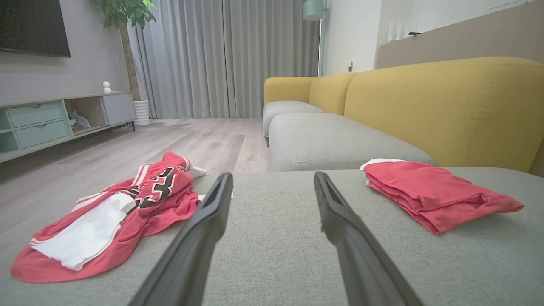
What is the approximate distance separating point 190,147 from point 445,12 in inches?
88.79

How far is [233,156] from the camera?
176.0 cm

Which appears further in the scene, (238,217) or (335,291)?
(238,217)

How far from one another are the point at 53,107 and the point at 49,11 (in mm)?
995

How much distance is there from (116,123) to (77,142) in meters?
0.446

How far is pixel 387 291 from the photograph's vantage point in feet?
0.175

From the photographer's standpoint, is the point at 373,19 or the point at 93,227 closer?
the point at 93,227

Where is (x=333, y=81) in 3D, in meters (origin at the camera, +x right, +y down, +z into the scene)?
(0.579, -0.767, 1.958)

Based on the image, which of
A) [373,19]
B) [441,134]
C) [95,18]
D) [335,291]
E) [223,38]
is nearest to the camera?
[335,291]

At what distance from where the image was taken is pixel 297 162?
70.3 centimetres

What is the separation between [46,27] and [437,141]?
3.057 meters

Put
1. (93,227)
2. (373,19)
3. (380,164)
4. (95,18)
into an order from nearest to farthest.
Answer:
(93,227) → (380,164) → (373,19) → (95,18)

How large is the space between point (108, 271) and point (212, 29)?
390.6cm

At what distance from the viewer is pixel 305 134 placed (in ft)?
3.037

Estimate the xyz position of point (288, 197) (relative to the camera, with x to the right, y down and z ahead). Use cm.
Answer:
(3.0, 6.4, 37.3)

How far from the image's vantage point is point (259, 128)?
279.5 centimetres

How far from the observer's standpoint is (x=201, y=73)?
11.523ft

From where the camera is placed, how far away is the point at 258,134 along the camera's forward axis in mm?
2505

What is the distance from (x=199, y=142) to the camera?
2182mm

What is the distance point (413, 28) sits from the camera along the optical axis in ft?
5.357

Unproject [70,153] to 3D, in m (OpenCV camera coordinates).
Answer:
(-1.866, -0.085, 1.852)

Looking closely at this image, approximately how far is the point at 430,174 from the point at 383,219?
12.3 cm

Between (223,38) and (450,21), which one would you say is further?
(223,38)
